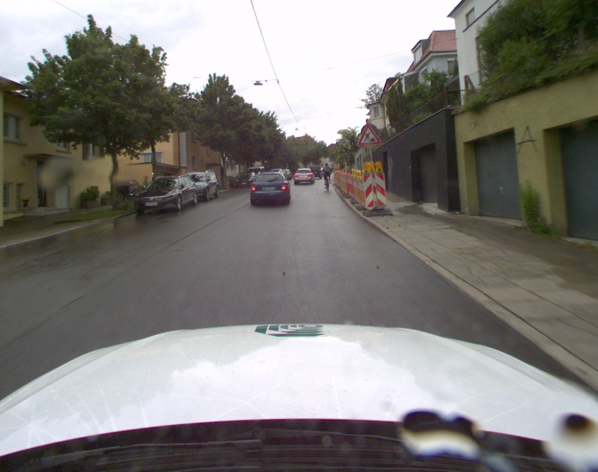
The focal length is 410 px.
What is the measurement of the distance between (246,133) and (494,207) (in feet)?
101

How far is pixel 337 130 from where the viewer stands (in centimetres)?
4575

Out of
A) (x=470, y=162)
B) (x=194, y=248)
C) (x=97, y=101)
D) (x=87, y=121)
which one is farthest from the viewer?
(x=87, y=121)

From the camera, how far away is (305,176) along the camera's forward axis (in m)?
37.4

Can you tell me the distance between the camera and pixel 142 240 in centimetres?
926

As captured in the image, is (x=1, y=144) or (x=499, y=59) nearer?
(x=499, y=59)

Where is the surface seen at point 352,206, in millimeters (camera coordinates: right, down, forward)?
(2000, -1187, 15926)

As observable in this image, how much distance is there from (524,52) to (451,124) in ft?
13.5

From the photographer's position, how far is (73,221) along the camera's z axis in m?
15.2

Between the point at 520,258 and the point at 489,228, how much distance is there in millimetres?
2889

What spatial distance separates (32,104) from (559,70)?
18353 millimetres

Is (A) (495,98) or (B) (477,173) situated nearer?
(A) (495,98)

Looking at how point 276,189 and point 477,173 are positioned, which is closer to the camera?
point 477,173

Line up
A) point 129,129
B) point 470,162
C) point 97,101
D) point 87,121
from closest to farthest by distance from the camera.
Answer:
point 470,162, point 97,101, point 129,129, point 87,121

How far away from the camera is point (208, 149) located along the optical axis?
46.3 metres

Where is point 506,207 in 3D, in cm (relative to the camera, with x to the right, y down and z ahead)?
(517, -77, 1058)

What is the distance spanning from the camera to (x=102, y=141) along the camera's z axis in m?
16.7

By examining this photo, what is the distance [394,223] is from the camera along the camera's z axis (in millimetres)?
10650

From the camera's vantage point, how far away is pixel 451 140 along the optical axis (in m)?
12.2

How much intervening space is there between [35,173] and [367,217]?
15.6 metres

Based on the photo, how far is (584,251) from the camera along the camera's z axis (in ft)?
22.1

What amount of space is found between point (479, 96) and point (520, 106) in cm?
156

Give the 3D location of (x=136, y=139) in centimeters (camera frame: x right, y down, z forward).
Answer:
(-795, -470, 1945)
